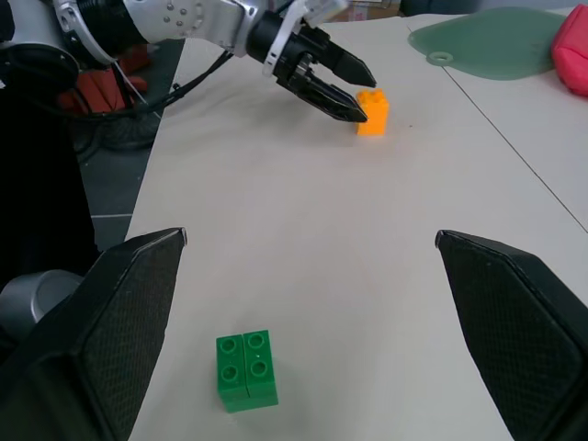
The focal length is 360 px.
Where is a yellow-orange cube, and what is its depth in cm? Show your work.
Location: (372, 101)
Edges: (372, 90), (373, 134)
Size in pixels = sqrt((373 - 372)**2 + (134 - 90)**2) = 44 px
Actual size ~ 4.6 cm
Distance = focal length * actual size / size in pixels = 360 * 4.6 / 44 = 37.6 cm
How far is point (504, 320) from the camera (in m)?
0.071
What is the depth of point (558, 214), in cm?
30.8
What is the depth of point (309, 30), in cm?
34.3
